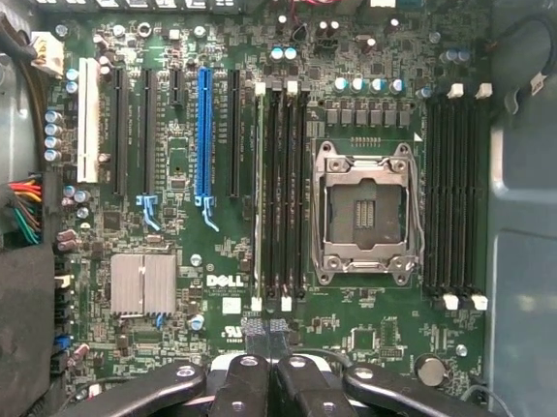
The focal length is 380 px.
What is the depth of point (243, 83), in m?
0.275
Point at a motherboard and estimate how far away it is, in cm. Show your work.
Location: (254, 161)
Opposite edges: (64, 194), (481, 194)
Span in pixels = 481 - 64 = 417 px
Physical span ≈ 29.9 cm
Depth = focal length · physical span / span in pixels = 380 · 29.9 / 417 = 27.2 cm
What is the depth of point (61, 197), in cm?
26.9
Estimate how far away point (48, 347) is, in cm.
24.6
